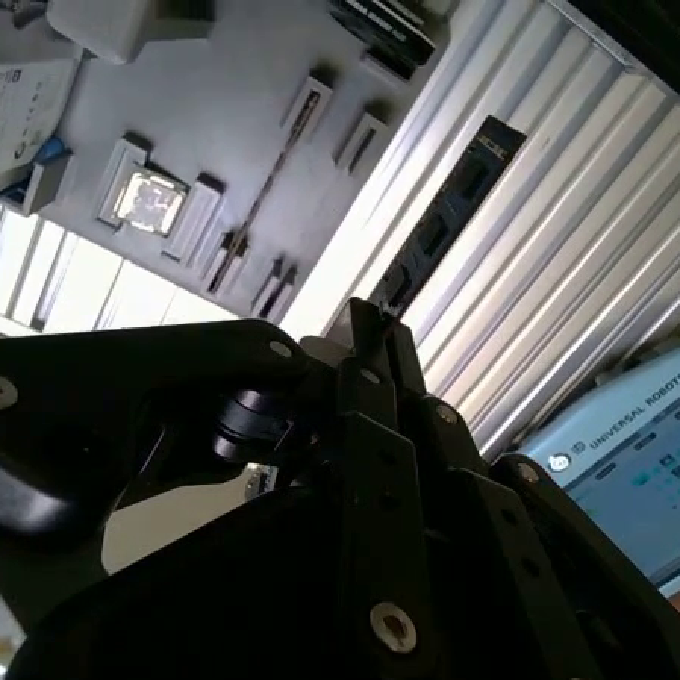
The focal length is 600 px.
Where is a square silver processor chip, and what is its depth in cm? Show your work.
Position in the image: (152, 197)
Endpoints: (124, 189), (177, 215)
Apparent size = sqrt((177 - 124)^2 + (215 - 189)^2) = 59 px
Actual size ≈ 3.3 cm
Depth = focal length * actual size / apparent size = 600 * 3.3 / 59 = 33.6 cm
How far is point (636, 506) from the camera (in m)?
0.468
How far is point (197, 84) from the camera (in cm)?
33.5
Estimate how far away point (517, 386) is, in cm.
44.6
